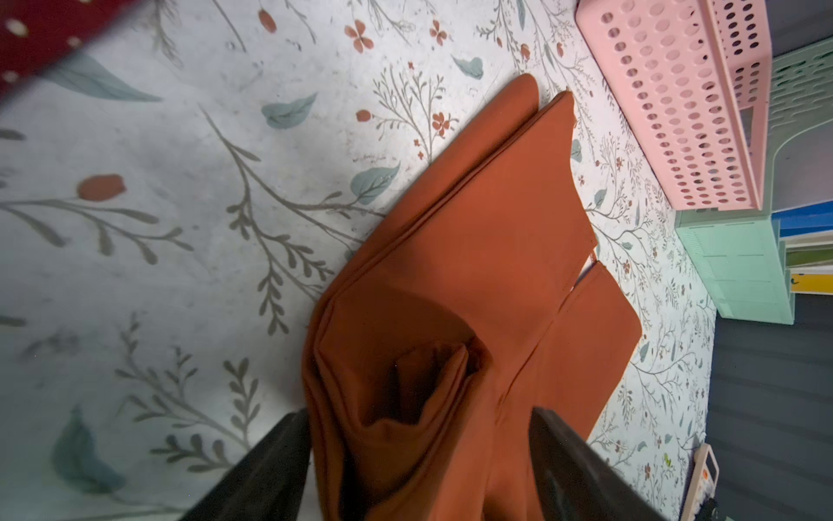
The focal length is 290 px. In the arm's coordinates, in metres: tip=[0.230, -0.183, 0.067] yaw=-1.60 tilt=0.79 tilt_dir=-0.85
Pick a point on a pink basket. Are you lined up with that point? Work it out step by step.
Pink basket: pixel (678, 53)
Going straight down, the gripper lands at: (359, 385)
Offset right in the image ≈ 0.270 m
Offset up in the image ≈ 0.223 m
Image right, in the arm's axes = (cos(yaw), sin(yaw)) = (cos(-1.60), sin(-1.60)) = (-0.029, -1.000)
Image up, in the arm's axes = (-sin(yaw), cos(yaw)) = (1.000, -0.029)
Move = offset right × image right + offset up × image up = 0.270 × (-0.029, -1.000) + 0.223 × (1.000, -0.029) = (0.215, -0.276) m
New position = tip + move = (0.230, -0.183) + (0.215, -0.276) = (0.445, -0.459) m
Distance to move = √(0.215² + (-0.276)²) = 0.350 m
Lined up (within 0.02 m)? 0.350 ≥ 0.02, so no
